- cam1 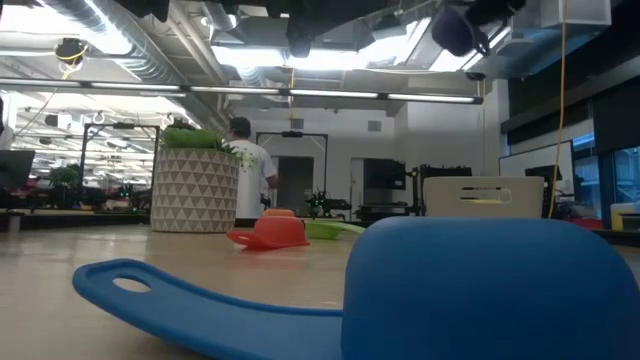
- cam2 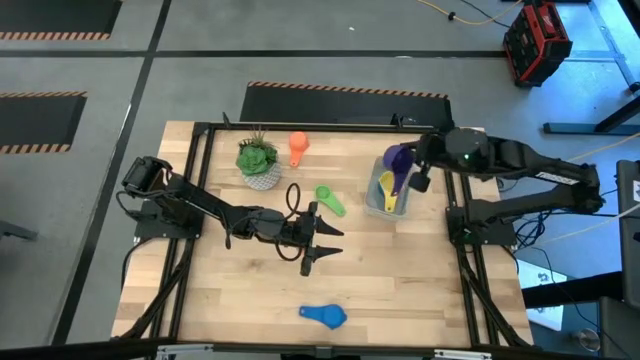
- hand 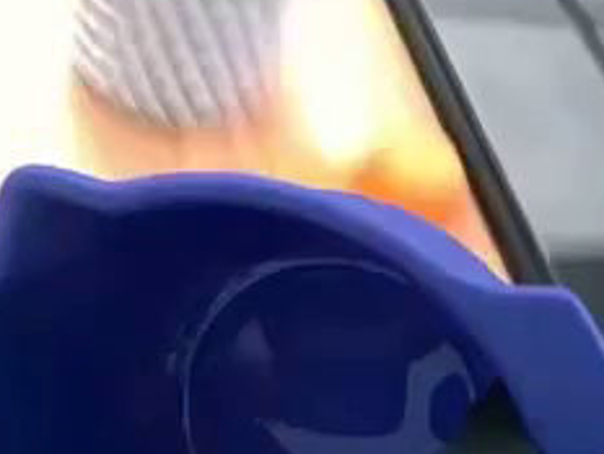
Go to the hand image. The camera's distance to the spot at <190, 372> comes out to 13 cm.
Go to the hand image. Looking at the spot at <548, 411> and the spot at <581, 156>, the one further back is the spot at <581, 156>.
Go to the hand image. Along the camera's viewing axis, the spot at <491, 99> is 200 cm out.
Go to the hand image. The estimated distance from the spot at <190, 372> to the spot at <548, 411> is 7 cm.
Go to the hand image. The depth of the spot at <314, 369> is 13 cm.
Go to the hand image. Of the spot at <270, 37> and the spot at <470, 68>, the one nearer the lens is the spot at <270, 37>.
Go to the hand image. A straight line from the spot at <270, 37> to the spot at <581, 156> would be 158 cm long.
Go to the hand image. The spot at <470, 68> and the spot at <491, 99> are 10 cm apart.
